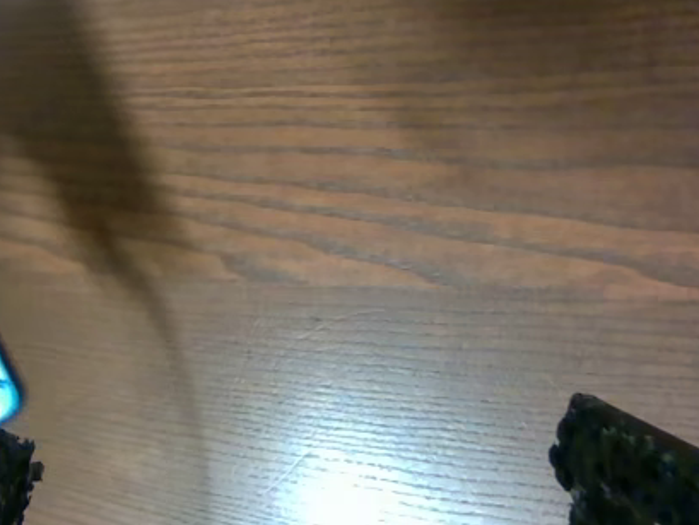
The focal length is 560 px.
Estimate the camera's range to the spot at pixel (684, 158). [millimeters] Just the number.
233
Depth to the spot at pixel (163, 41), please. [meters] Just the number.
0.272
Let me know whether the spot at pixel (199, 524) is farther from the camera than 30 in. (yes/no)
No
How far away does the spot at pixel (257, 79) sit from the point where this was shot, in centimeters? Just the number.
26.4
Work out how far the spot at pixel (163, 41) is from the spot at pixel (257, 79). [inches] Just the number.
2.2
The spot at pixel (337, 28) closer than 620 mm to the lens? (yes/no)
Yes
